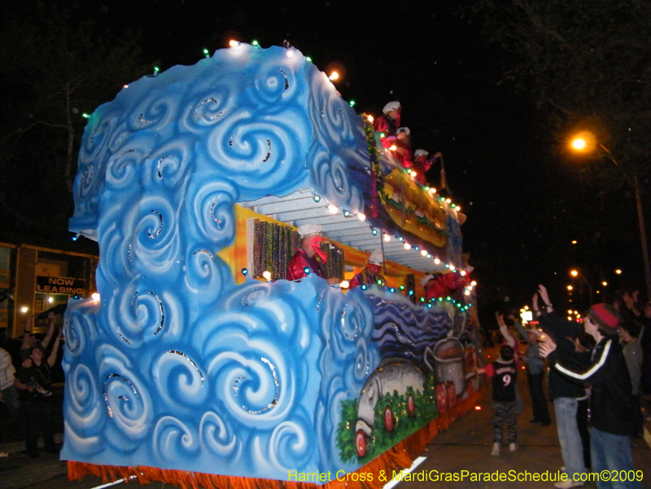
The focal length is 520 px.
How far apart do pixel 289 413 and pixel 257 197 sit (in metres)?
2.11

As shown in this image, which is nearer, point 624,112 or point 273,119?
point 273,119

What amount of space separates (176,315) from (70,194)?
11012 millimetres

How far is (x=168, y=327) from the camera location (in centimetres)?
528

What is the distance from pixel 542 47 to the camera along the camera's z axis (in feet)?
35.0

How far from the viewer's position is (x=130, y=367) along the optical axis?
5.45 metres

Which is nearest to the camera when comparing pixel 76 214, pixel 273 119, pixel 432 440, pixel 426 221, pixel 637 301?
pixel 273 119

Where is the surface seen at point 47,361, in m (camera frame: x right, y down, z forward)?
(-4.31, 1.81, 8.02)

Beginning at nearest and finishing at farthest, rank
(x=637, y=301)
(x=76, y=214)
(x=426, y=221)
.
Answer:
(x=76, y=214)
(x=426, y=221)
(x=637, y=301)

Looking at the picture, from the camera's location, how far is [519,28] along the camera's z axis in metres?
10.7

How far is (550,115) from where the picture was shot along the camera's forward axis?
12.3 meters

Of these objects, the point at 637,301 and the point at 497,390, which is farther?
the point at 637,301

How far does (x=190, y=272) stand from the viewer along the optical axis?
5.24 meters

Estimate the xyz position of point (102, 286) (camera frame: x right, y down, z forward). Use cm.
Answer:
(-248, 47, 577)

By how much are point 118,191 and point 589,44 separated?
879 cm

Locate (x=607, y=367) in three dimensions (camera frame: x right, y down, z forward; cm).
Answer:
(237, 103, 435)

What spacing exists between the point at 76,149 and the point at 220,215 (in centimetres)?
1196

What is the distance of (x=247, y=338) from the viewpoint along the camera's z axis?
4910 millimetres

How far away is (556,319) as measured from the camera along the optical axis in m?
5.81

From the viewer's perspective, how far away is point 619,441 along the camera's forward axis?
428 centimetres

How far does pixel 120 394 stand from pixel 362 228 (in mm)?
3704

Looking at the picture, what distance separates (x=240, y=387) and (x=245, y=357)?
28 cm

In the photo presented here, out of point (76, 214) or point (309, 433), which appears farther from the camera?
point (76, 214)
